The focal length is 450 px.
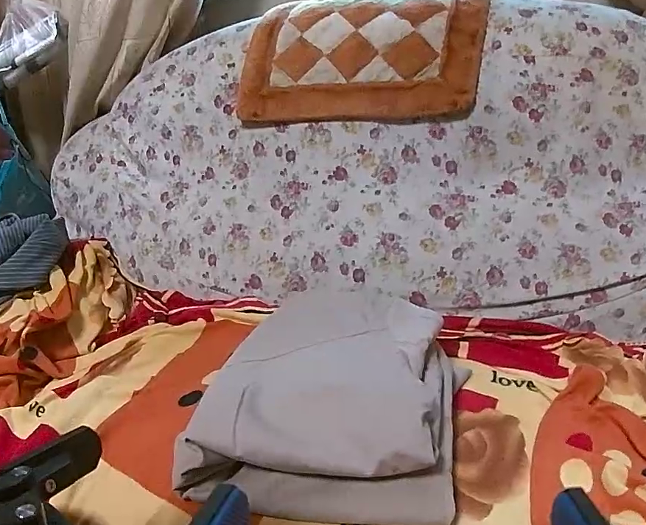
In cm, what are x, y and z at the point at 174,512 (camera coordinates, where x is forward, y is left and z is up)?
(32.4, 13.3, -20.0)

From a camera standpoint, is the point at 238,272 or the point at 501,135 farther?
the point at 238,272

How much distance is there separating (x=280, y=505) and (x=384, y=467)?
0.09 m

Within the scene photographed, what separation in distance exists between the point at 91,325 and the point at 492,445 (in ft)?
2.13

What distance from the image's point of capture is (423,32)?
0.65 m

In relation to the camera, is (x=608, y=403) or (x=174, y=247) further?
(x=174, y=247)

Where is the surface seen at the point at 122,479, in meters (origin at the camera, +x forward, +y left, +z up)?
(0.362, 0.199, -0.190)

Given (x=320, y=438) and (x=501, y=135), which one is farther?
(x=501, y=135)

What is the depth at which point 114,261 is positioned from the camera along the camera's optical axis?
848mm

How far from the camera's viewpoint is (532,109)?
60.5 centimetres

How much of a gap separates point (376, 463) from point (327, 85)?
602 millimetres

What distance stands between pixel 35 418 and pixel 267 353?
34.0 cm

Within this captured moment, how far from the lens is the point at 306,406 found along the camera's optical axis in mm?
345

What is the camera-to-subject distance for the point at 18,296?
0.66 m

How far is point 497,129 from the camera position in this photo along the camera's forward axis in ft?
2.07

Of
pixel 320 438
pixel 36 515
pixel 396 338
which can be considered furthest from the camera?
pixel 396 338

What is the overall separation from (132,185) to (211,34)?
0.34 metres

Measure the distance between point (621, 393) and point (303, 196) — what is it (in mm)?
540

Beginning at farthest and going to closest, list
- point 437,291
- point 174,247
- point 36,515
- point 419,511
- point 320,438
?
point 174,247 → point 437,291 → point 320,438 → point 419,511 → point 36,515

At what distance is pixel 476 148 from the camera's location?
0.65m

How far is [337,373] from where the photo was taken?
0.37 meters

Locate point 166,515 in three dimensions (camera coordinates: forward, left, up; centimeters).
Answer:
(32.1, 14.1, -20.1)

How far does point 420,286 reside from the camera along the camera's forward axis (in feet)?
2.07
